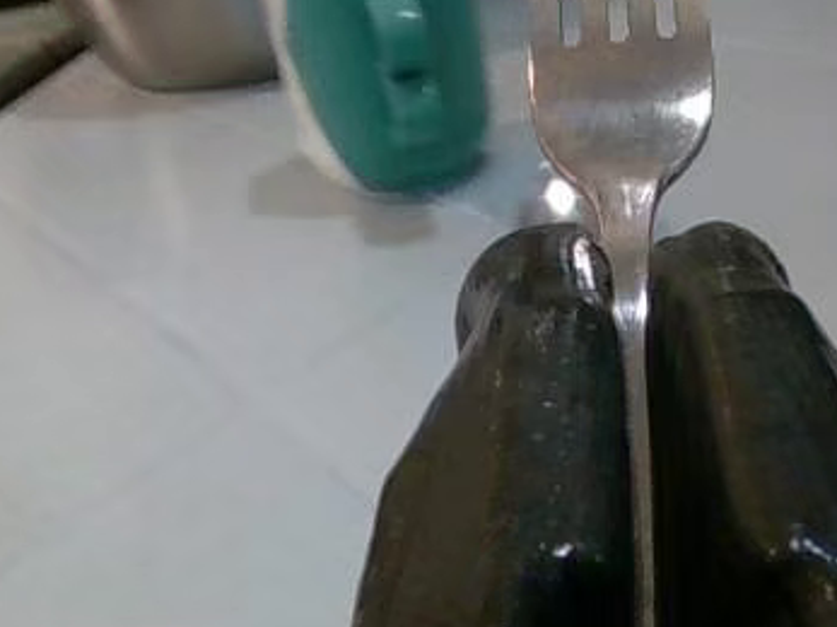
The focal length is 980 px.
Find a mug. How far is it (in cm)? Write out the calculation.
Location: (367, 1)
Opposite edges: (279, 63), (481, 44)
Size in pixels = √((481 − 279)² + (63 − 44)²) = 203 px
Real size ≈ 7.4 cm
Distance from the camera = focal length × real size ÷ size in pixels = 980 × 7.4 ÷ 203 = 35.7 cm
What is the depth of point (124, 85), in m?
0.60
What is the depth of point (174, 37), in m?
0.54
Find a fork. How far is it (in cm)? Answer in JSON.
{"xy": [618, 107], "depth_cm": 11.9}
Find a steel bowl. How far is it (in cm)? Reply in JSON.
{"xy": [148, 18], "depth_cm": 53.8}
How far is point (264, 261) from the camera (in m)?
0.35
